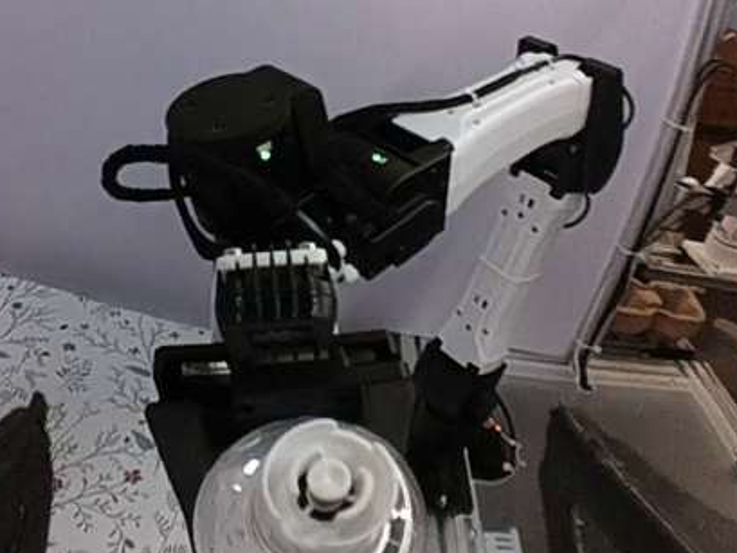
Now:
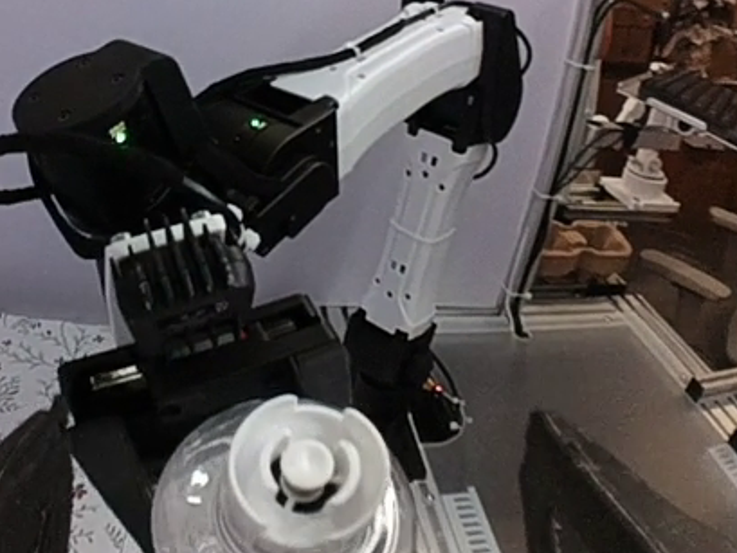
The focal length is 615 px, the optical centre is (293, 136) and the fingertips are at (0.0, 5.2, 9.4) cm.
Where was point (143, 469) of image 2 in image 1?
[206, 455]
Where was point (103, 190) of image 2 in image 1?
[231, 203]
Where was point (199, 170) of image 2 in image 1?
[325, 195]
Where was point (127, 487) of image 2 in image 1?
[190, 467]
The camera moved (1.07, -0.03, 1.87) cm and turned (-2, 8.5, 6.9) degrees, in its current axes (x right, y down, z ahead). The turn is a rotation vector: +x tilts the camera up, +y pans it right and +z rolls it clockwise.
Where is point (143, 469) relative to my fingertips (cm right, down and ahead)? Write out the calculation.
In image 1: (206, 455)
Lens distortion: too large to triangulate
Estimated depth: about 17.7 cm
Right of the camera: about -4.9 cm
Down from the camera: about 10.9 cm
Offset = (right, down, depth) - fingertips = (-4.9, 10.9, 17.7) - (0.0, 5.2, 9.4) = (-4.9, 5.7, 8.3) cm
Is that point where the fingertips would close? no
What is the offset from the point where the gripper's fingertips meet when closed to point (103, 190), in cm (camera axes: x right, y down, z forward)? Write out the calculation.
In image 1: (231, 203)
Lens distortion: too large to triangulate
Estimated depth: about 22.7 cm
Right of the camera: about -7.3 cm
Down from the camera: about 2.0 cm
Offset = (right, down, depth) - fingertips = (-7.3, 2.0, 22.7) - (0.0, 5.2, 9.4) = (-7.3, -3.2, 13.3) cm
Is that point where the fingertips would close? no
